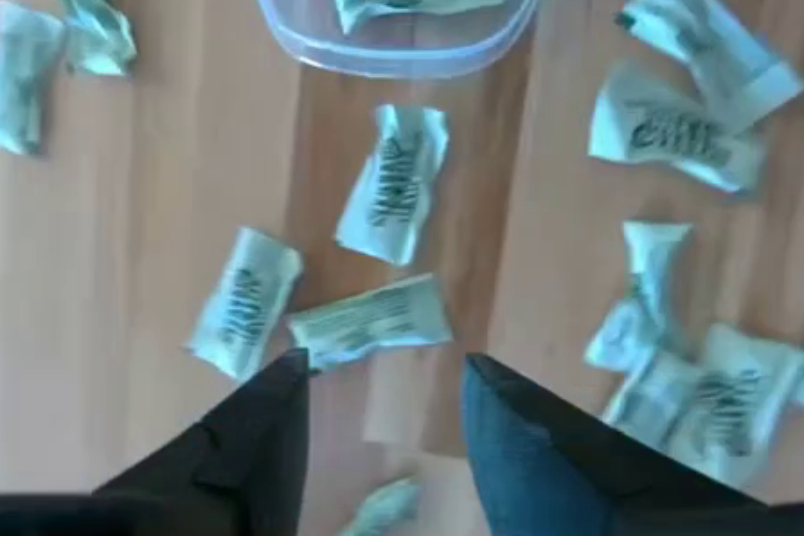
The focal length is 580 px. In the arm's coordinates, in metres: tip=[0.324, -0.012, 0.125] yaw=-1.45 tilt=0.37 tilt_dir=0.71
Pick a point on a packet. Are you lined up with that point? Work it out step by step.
Packet: pixel (373, 319)
Going straight down, the gripper lands at: (434, 317)
Offset right in the picture ≈ -0.024 m
Offset up in the picture ≈ -0.001 m
Picture right, in the arm's axes = (cos(yaw), sin(yaw)) = (cos(-1.45), sin(-1.45)) = (0.121, -0.993)
Picture up, in the arm's axes = (-sin(yaw), cos(yaw)) = (0.993, 0.121)
Move = offset right × picture right + offset up × picture up = -0.024 × (0.121, -0.993) + (-0.001) × (0.993, 0.121) = (-0.004, 0.024) m
New position = tip + move = (0.324, -0.012) + (-0.004, 0.024) = (0.320, 0.012) m
Length of the move = √((-0.004)² + 0.024²) = 0.024 m
Lined up (within 0.02 m)? 0.024 ≥ 0.02, so no
